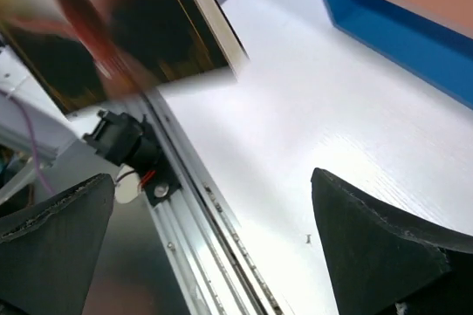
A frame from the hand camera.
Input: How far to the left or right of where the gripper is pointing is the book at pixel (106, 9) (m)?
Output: Close to 0.052 metres left.
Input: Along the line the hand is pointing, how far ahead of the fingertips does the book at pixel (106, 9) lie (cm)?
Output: The book at pixel (106, 9) is 7.4 centimetres ahead.
